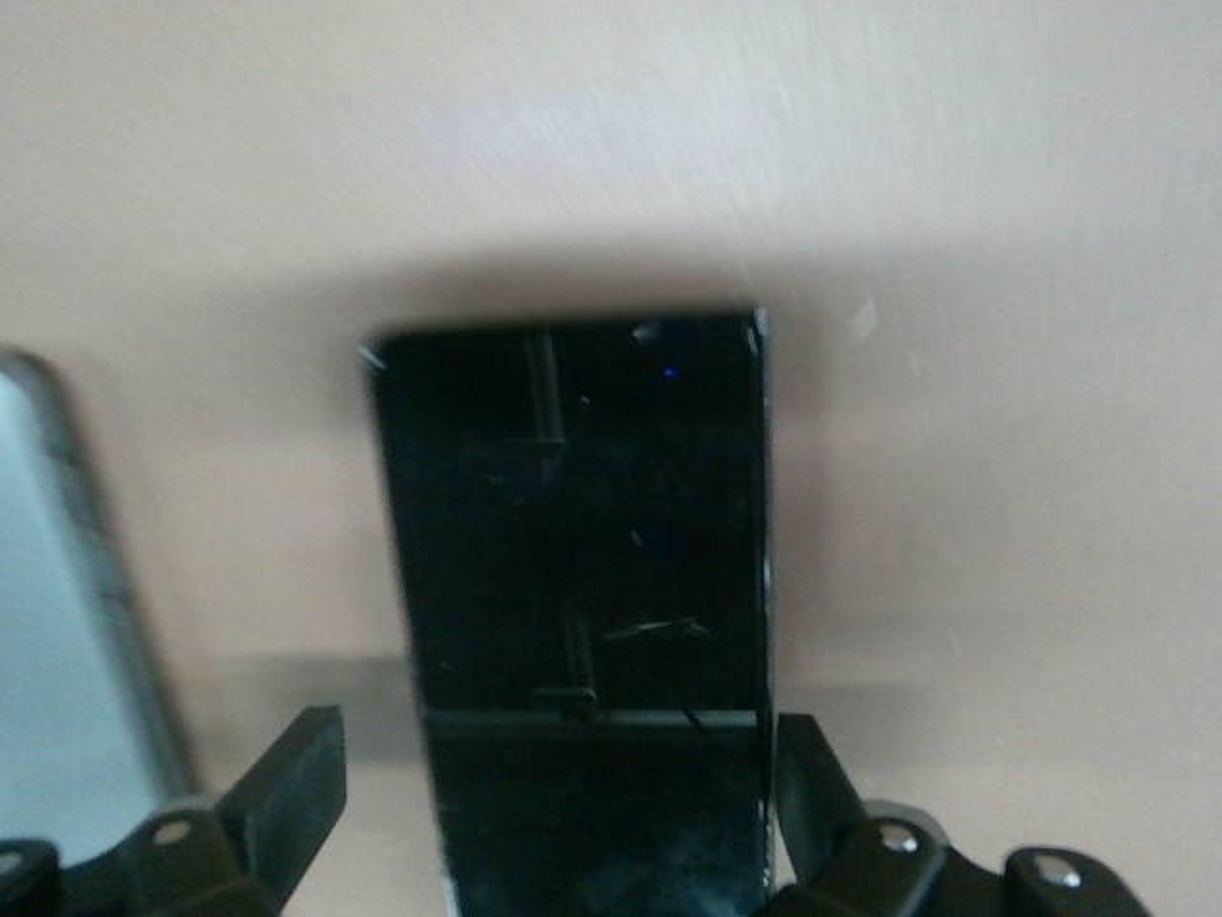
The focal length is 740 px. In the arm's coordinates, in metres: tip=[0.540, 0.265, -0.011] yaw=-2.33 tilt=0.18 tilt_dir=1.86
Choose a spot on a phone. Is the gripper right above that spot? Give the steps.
Phone: at (583, 631)
Where the gripper would land: (567, 730)
Offset right in the image: about 0.007 m
Offset up in the image: about 0.036 m
Image right, in the arm's axes = (cos(yaw), sin(yaw)) = (cos(-2.33), sin(-2.33)) = (-0.688, -0.725)
Image up, in the arm's axes = (-sin(yaw), cos(yaw)) = (0.725, -0.688)
Move = offset right * image right + offset up * image up = 0.007 * (-0.688, -0.725) + 0.036 * (0.725, -0.688) = (0.021, -0.030) m
New position = tip + move = (0.540, 0.265) + (0.021, -0.030) = (0.561, 0.235) m
Length of the move = sqrt(0.021^2 + (-0.030)^2) = 0.037 m
Lined up (within 0.02 m)? 0.037 >= 0.02, so no
